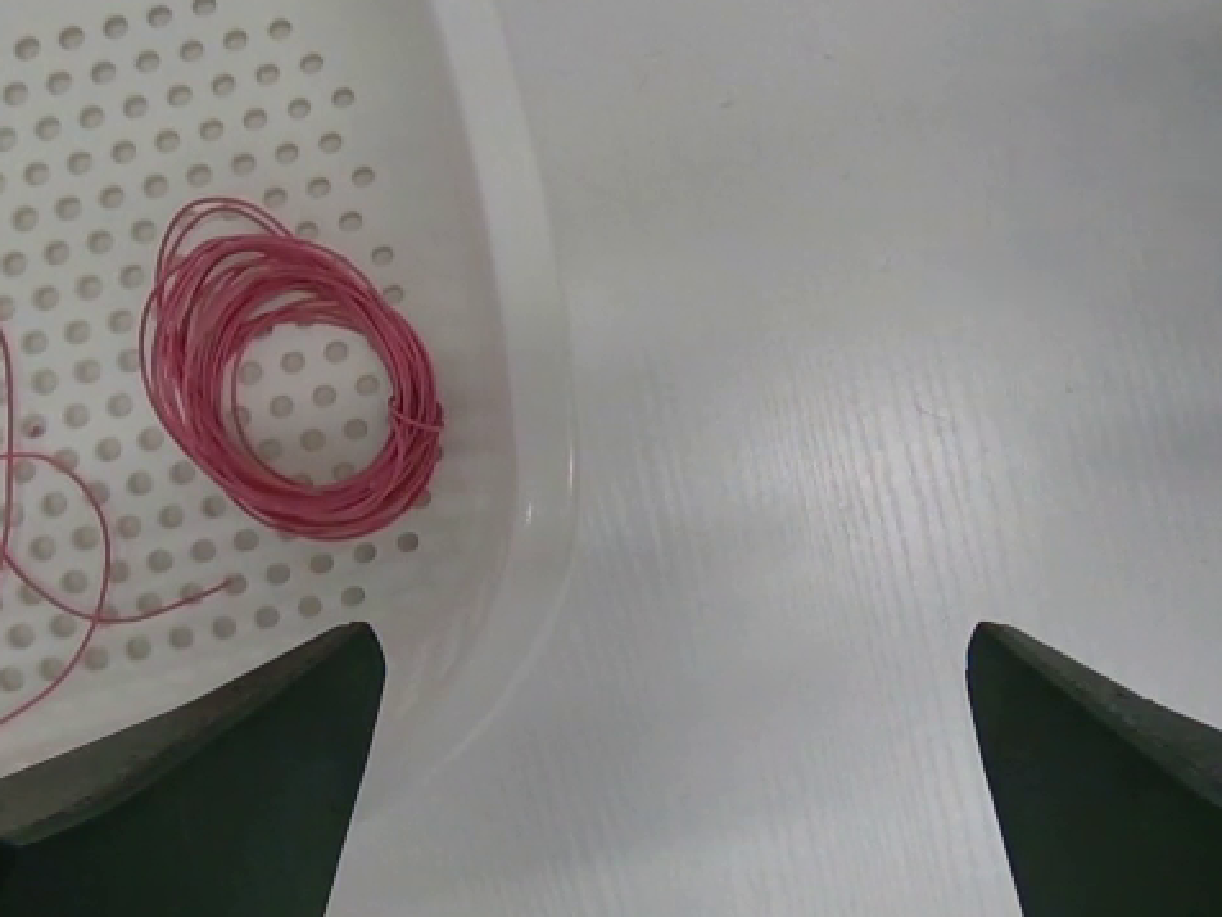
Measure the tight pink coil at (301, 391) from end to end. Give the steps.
Actual size ≈ 9.5 cm
Opposite edges: (160, 250), (412, 502)
Apparent size = sqrt((412 - 160)^2 + (502 - 250)^2) = 356 px
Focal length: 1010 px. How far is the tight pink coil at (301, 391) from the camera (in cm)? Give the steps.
Distance from the camera = focal length * actual size / apparent size = 1010 * 9.5 / 356 = 27.0 cm
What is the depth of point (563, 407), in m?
0.19
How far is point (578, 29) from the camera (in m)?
0.27
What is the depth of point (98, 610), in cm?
26.2
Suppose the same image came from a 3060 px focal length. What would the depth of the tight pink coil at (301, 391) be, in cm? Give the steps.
Distance from the camera = focal length * actual size / apparent size = 3060 * 9.5 / 356 = 81.7 cm
